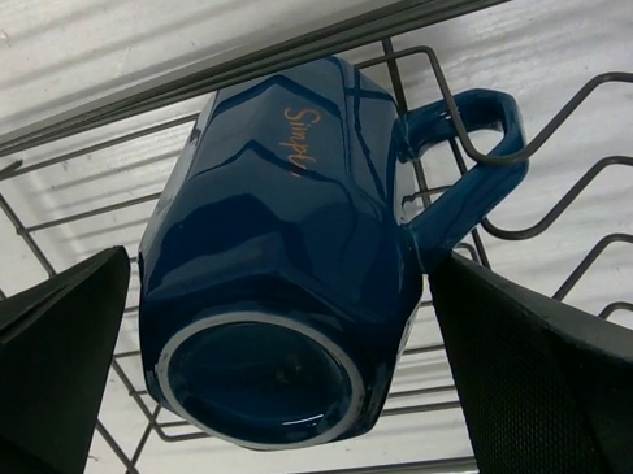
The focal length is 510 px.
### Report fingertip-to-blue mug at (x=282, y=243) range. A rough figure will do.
approx. 2 inches

